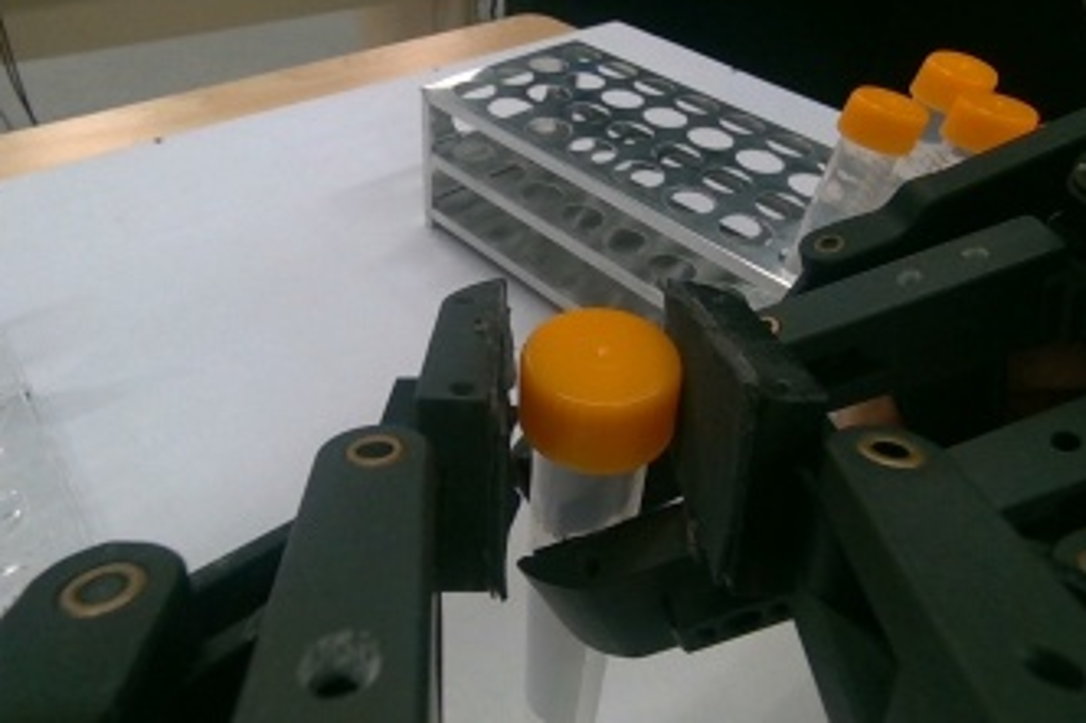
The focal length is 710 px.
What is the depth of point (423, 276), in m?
0.327
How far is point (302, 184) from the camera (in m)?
0.379
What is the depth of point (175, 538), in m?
0.220
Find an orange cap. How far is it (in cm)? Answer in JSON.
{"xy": [596, 361], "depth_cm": 9.1}
